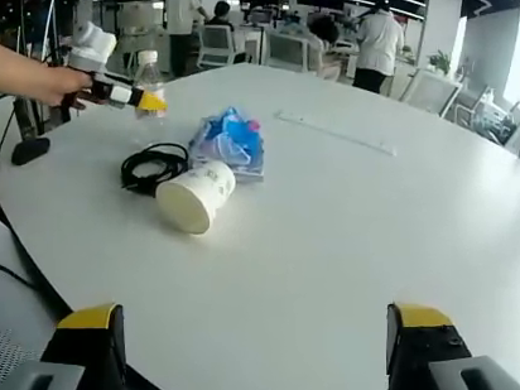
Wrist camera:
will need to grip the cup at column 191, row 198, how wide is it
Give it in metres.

0.063 metres

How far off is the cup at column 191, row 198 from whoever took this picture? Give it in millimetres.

281 millimetres

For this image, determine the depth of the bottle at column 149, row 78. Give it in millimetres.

384 millimetres

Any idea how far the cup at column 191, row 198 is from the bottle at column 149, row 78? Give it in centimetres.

24.1 centimetres

